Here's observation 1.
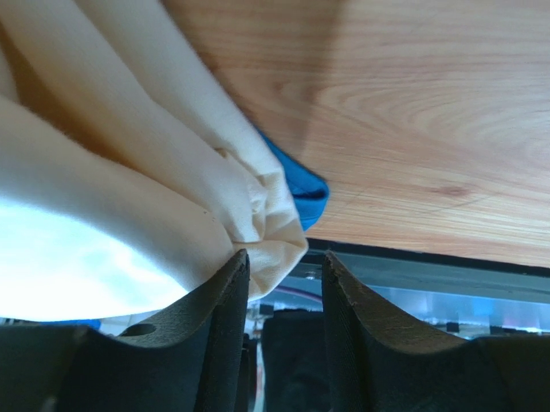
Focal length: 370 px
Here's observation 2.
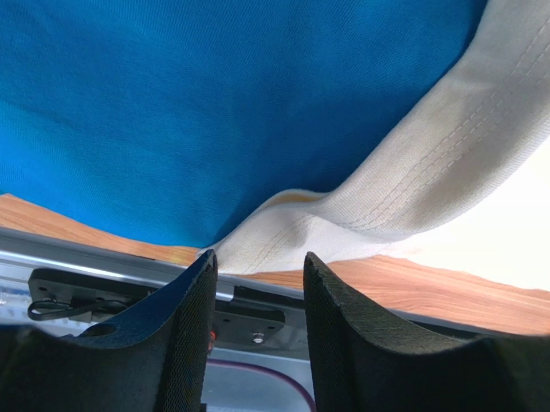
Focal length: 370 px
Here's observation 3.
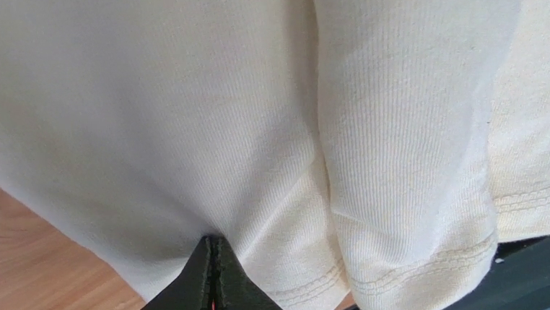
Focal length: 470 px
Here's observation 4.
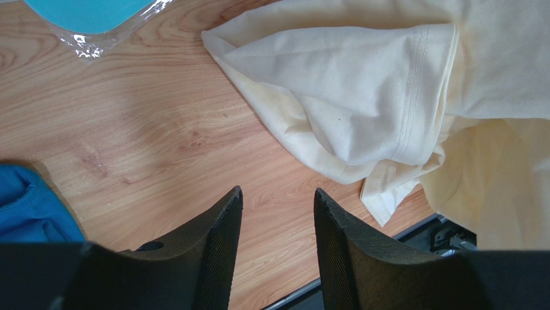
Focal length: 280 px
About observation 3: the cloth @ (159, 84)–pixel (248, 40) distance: 0.020 meters
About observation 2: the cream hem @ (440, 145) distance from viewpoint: 0.118 meters
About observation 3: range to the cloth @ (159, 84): 0.097 meters
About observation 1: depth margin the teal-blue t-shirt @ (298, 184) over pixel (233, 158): 0.042 meters
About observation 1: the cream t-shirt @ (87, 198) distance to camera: 0.092 meters
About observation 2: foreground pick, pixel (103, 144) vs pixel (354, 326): pixel (354, 326)
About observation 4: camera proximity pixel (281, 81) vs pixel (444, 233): pixel (281, 81)
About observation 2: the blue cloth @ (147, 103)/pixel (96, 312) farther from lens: pixel (96, 312)
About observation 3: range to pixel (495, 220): 0.167 meters
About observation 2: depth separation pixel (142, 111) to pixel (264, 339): 0.248 meters
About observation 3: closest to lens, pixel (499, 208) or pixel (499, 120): pixel (499, 120)
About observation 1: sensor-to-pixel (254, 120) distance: 0.135 meters
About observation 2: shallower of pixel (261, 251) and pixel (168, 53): pixel (168, 53)
